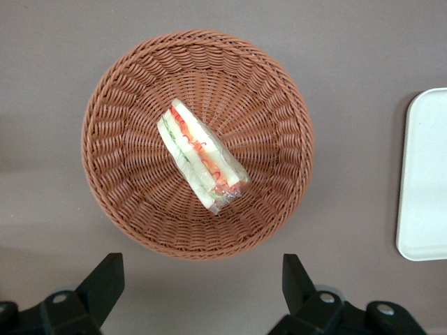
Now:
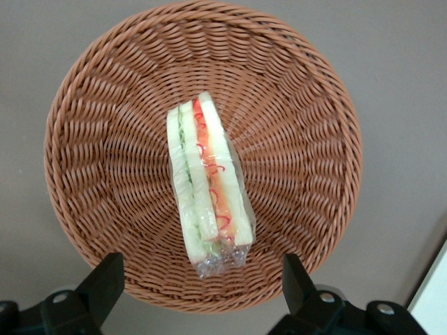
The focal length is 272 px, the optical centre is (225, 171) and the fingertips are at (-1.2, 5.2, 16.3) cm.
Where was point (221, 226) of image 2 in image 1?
[216, 179]
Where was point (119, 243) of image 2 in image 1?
[164, 228]
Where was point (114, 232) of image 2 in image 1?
[157, 222]
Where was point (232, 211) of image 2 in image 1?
[218, 166]
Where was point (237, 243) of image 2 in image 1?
[230, 185]
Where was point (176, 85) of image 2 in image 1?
[154, 103]
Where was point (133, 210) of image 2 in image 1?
[164, 202]
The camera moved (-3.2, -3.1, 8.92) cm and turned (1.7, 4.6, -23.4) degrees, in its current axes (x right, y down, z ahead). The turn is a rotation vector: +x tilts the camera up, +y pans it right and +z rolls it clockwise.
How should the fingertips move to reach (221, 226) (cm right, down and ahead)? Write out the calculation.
Same point in image 1: (216, 179)
Lens distortion: small
Without the rotation = (216, 179) rotated by (-1.7, -4.6, 23.4) degrees = (191, 178)
Disparity in y = 178 - 226 = -48 px
Pixels from centre = 178 - 171 = 7 px
Depth = (focal length * move down - pixels from centre * move ahead) / disparity = (272 * (-3.1) - 7 * 8.92) / (-48) = (-843.2 - 62.44) / (-48) = -905.64 / (-48) = 18.9 cm
Right of the camera = (x - centre x) * depth / focal length = (221 - 225) * 18.9 / 272 = -0.3 cm
Down from the camera = (y - centre y) * depth / focal length = (226 - 171) * 18.9 / 272 = 3.8 cm
Offset = (right, down, depth) - fingertips = (-0.3, 3.8, 18.9) - (-1.2, 5.2, 16.3) = (0.9, -1.4, 2.6) cm
If I closed now, would that point be between the fingertips? no
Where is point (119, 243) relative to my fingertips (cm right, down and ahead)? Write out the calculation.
Same point in image 1: (164, 228)
Lens distortion: small
Without the rotation = (164, 228) rotated by (-1.7, -4.6, 23.4) degrees = (121, 203)
Disparity in y = 203 - 243 = -40 px
Pixels from centre = 203 - 171 = 32 px
Depth = (focal length * move down - pixels from centre * move ahead) / disparity = (272 * (-3.1) - 32 * 8.92) / (-40) = (-843.2 - 285.44) / (-40) = -1128.64 / (-40) = 28.2 cm
Right of the camera = (x - centre x) * depth / focal length = (119 - 225) * 28.2 / 272 = -11.0 cm
Down from the camera = (y - centre y) * depth / focal length = (243 - 171) * 28.2 / 272 = 7.5 cm
Offset = (right, down, depth) - fingertips = (-11.0, 7.5, 28.2) - (-1.2, 5.2, 16.3) = (-9.8, 2.3, 11.9) cm
If I closed now, would that point be between the fingertips? no
